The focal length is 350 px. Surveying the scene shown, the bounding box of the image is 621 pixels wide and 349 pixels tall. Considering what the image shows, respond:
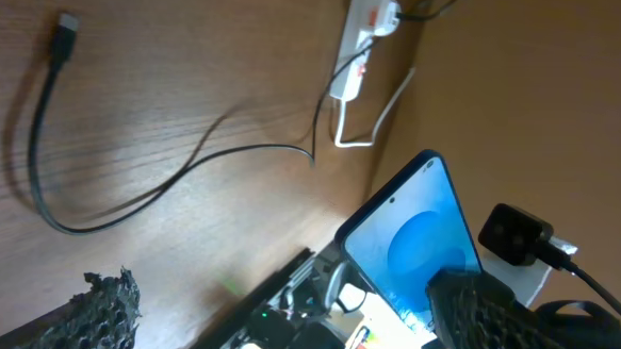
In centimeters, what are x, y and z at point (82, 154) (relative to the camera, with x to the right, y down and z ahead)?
(-16.1, -1.4, 24.0)

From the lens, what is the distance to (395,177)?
187 mm

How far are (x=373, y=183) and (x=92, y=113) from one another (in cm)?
82.4

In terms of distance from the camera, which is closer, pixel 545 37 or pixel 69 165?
pixel 69 165

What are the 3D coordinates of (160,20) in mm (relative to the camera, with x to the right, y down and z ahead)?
(-110, -113, 252)

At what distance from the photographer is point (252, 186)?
1.476ft

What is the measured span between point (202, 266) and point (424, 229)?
30.3 cm

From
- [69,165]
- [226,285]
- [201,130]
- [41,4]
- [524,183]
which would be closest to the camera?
[41,4]

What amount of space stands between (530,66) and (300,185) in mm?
543

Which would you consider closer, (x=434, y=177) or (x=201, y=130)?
(x=434, y=177)

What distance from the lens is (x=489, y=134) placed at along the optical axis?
78.2cm

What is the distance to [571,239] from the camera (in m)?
0.733

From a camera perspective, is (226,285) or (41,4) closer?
(41,4)

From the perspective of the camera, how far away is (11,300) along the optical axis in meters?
0.235

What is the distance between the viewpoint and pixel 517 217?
0.295 m

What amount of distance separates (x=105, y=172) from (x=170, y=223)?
0.325ft

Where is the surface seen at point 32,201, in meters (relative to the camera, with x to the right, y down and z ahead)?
(-0.184, 0.018, 0.223)

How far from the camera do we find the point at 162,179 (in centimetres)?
31.3

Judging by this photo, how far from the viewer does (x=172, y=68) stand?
0.276 m

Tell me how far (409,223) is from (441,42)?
73.1 cm

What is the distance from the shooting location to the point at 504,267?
11.72 inches

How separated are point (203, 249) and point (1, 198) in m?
0.226

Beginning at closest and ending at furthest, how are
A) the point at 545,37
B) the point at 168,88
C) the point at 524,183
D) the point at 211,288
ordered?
1. the point at 168,88
2. the point at 211,288
3. the point at 545,37
4. the point at 524,183
